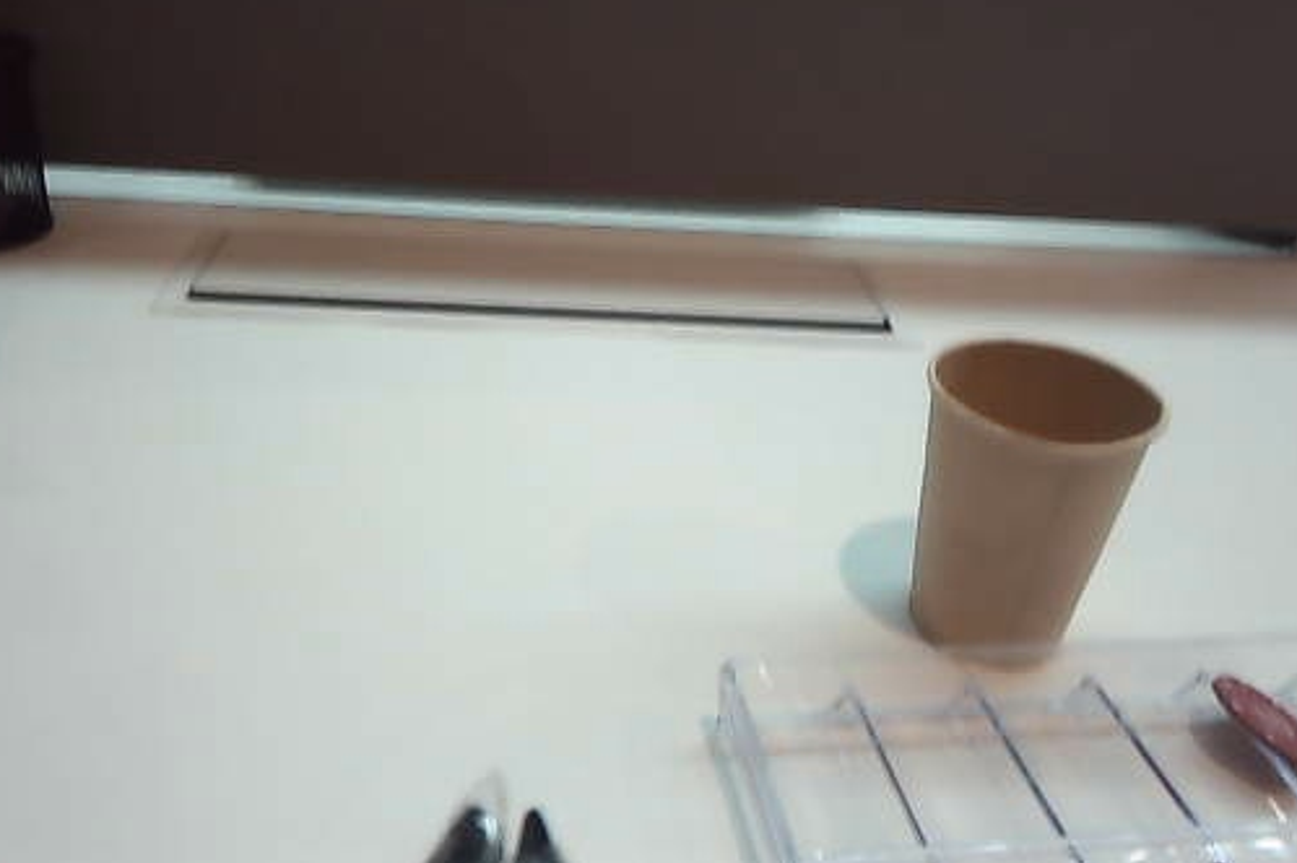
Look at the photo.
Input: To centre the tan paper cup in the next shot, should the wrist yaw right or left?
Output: Right
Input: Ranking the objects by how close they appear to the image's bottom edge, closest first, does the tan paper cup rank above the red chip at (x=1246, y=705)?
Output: No
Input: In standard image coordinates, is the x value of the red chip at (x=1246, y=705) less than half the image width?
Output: No
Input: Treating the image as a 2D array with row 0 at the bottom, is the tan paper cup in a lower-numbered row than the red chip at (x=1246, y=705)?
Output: No
